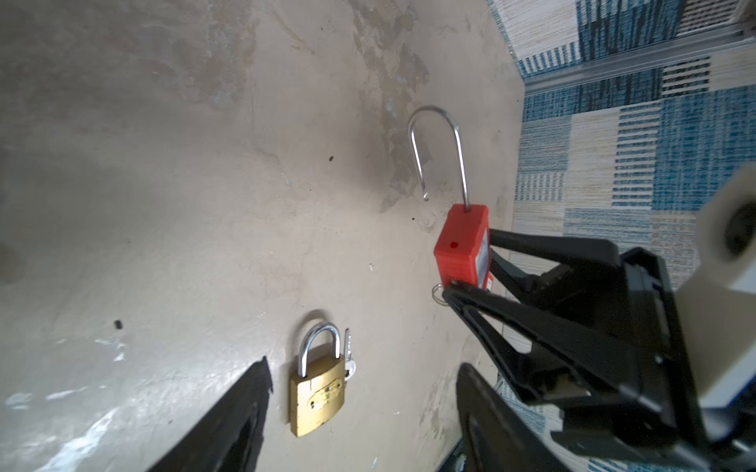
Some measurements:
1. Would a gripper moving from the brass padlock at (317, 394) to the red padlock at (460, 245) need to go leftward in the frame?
no
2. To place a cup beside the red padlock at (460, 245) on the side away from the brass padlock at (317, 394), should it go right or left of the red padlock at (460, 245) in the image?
right
